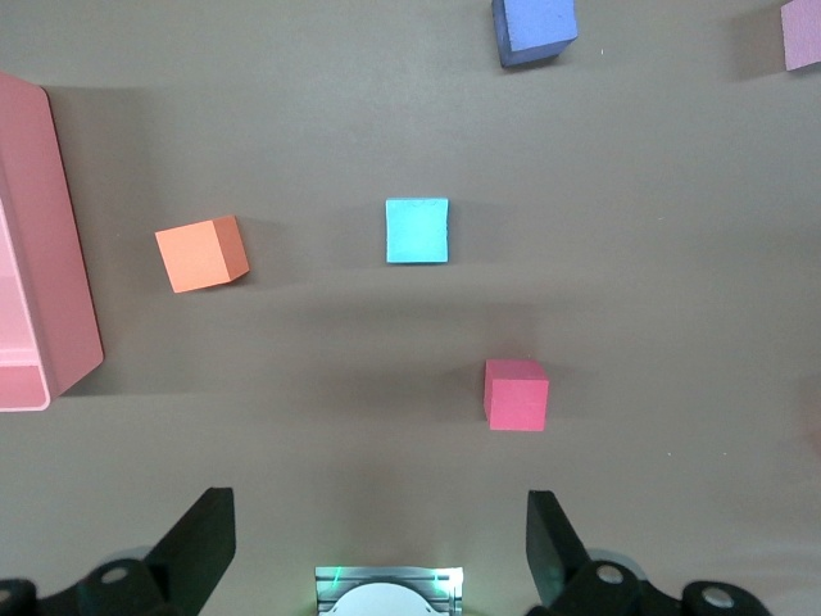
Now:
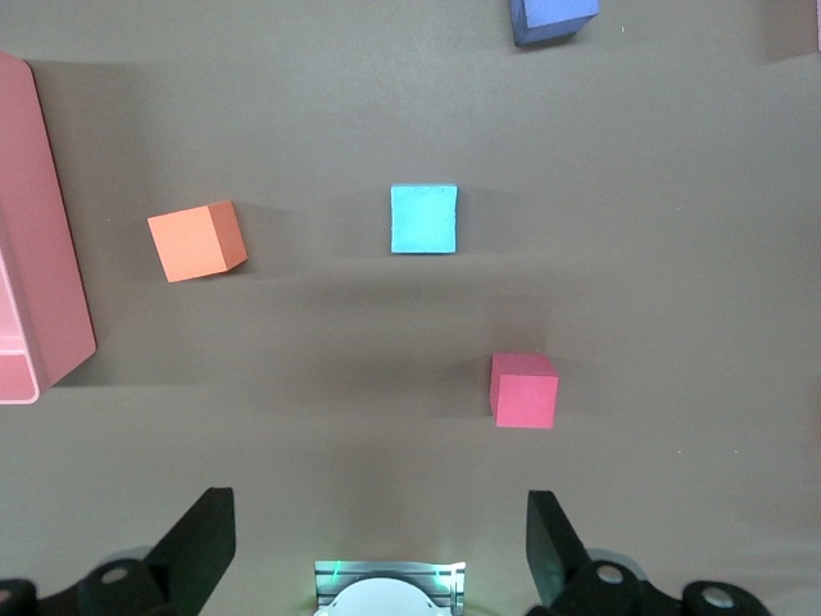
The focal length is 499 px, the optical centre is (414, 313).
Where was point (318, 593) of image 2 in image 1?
[319, 599]
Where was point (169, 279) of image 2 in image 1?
[175, 290]
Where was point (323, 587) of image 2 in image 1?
[324, 593]
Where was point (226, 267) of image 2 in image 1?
[229, 278]
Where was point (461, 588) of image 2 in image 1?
[459, 593]
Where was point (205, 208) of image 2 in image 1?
[210, 222]
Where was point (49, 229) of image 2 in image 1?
[61, 243]
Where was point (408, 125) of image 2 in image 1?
[402, 142]
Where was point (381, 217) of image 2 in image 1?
[377, 230]
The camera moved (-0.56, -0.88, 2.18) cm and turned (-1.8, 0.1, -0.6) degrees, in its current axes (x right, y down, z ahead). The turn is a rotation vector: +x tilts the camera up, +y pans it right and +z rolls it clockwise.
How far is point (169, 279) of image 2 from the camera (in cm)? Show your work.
Same point in image 1: (175, 290)
Lens distortion: small
Without the rotation = (175, 290) rotated by (1.8, -0.1, 0.6) degrees = (174, 272)
Disparity in y = 272 - 279 = -7 px, too small to triangulate
Depth ~ 46.6 cm
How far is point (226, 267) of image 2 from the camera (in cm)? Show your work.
Same point in image 1: (229, 278)
Lens distortion: small
Without the rotation = (229, 278) rotated by (1.8, -0.1, 0.6) degrees = (228, 260)
Disparity in y = 260 - 267 = -7 px, too small to triangulate
Depth ~ 46.5 cm
